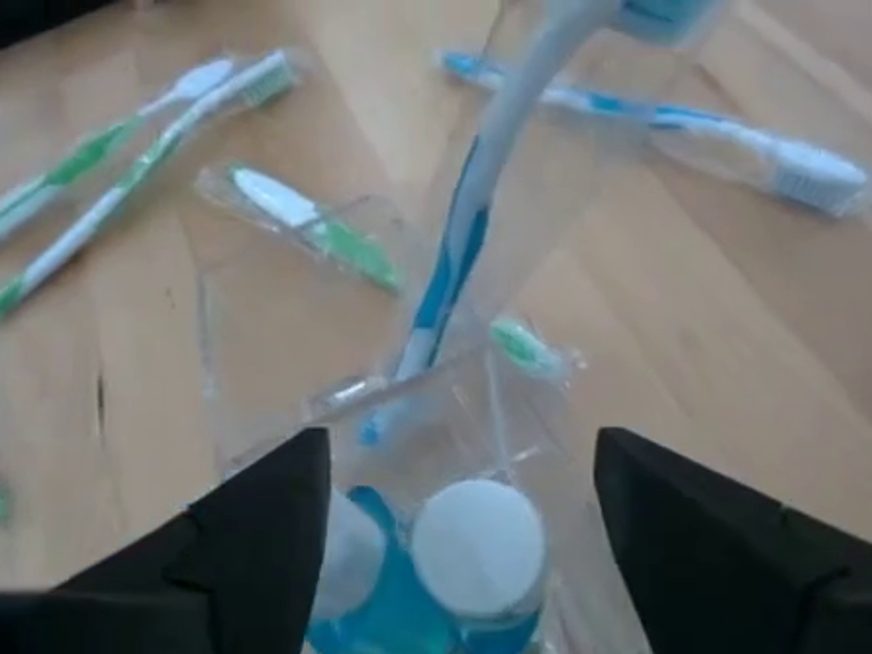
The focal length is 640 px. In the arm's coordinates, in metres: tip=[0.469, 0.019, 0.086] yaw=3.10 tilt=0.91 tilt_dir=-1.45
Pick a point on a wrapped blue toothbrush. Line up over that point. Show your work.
Wrapped blue toothbrush: at (461, 233)
Spot straight below the gripper: (474, 463)
Offset right in the picture ≈ 0.001 m
Offset up in the picture ≈ 0.038 m
Picture right, in the arm's axes = (cos(yaw), sin(yaw)) = (cos(3.10), sin(3.10)) = (-0.999, 0.042)
Picture up, in the arm's axes = (-sin(yaw), cos(yaw)) = (-0.042, -0.999)
Move = offset right * picture right + offset up * picture up = 0.001 * (-0.999, 0.042) + 0.038 * (-0.042, -0.999) = (-0.003, -0.038) m
Target = tip + move = (0.469, 0.019) + (-0.003, -0.038) = (0.466, -0.019) m
Distance to move = sqrt((-0.003)^2 + (-0.038)^2) = 0.038 m
Lined up to begin with (within 0.02 m)? 0.038 >= 0.02, so no
